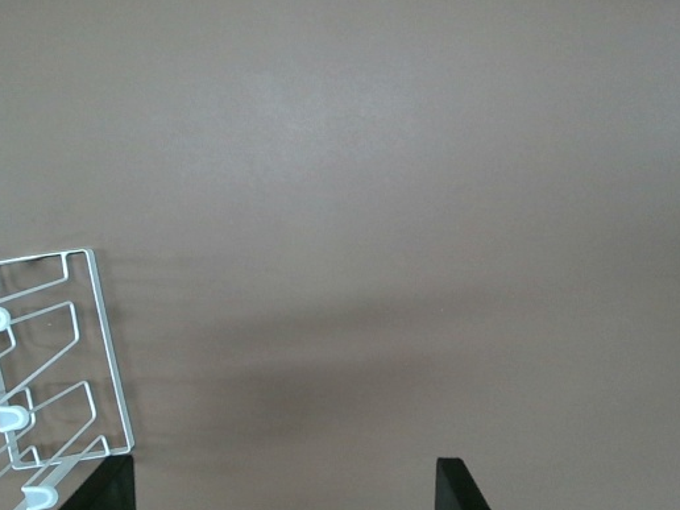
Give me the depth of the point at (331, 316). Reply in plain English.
The camera is separated from the point at (331, 316) by 54.1 centimeters.

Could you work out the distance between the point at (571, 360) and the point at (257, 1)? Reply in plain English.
The distance of the point at (571, 360) from the point at (257, 1) is about 49.4 centimeters.

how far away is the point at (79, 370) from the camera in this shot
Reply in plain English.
The z-distance from the camera to the point at (79, 370) is 53.6 centimeters.

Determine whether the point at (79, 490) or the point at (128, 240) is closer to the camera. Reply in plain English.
Of the two, the point at (79, 490) and the point at (128, 240), the one nearest the camera is the point at (79, 490).

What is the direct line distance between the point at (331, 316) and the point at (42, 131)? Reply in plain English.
The point at (331, 316) and the point at (42, 131) sit about 35.1 centimeters from each other.

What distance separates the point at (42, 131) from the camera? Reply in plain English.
In camera coordinates, the point at (42, 131) has a depth of 50.7 centimeters.

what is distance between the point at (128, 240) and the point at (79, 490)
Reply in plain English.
In the real scene, the point at (128, 240) and the point at (79, 490) are separated by 42.6 centimeters, point to point.

